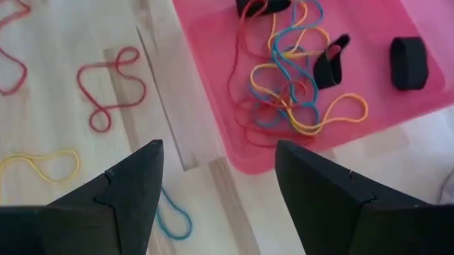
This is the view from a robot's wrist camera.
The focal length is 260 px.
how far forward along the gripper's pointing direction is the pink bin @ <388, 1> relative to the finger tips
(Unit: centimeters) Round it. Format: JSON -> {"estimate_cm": 22}
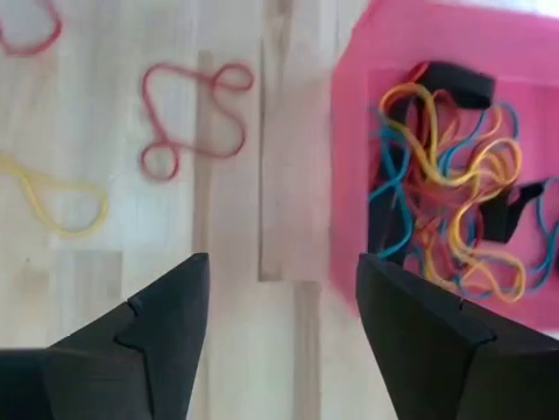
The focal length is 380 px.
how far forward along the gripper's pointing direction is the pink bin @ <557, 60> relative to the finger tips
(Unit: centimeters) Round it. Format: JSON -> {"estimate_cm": 20}
